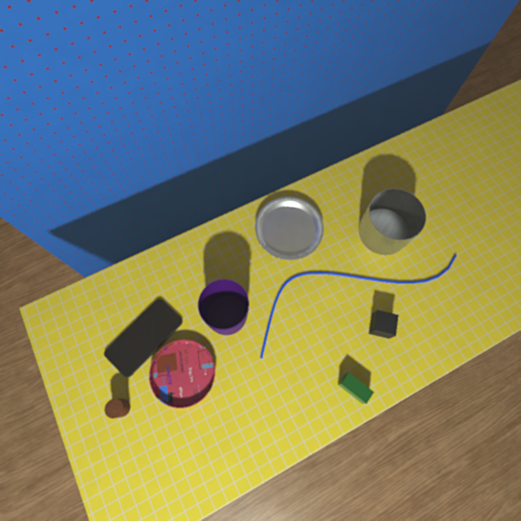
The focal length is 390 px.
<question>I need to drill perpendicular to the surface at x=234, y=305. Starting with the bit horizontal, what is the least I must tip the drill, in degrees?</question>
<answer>89</answer>
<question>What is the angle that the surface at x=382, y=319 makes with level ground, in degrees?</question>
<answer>0</answer>
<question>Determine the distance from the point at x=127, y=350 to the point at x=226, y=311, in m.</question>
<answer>0.217</answer>
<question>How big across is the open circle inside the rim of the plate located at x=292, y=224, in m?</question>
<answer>0.147</answer>
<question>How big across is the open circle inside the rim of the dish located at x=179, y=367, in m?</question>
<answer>0.129</answer>
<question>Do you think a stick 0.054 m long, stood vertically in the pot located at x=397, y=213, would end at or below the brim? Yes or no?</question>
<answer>yes</answer>
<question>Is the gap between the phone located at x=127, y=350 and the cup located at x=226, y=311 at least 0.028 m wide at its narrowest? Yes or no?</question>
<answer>yes</answer>
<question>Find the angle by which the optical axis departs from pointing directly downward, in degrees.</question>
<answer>19</answer>
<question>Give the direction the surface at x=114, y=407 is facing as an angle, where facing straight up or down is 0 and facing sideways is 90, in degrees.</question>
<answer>0</answer>
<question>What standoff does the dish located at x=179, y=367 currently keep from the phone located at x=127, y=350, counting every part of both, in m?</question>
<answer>0.011</answer>
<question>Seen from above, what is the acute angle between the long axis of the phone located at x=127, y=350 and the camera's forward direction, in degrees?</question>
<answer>39</answer>
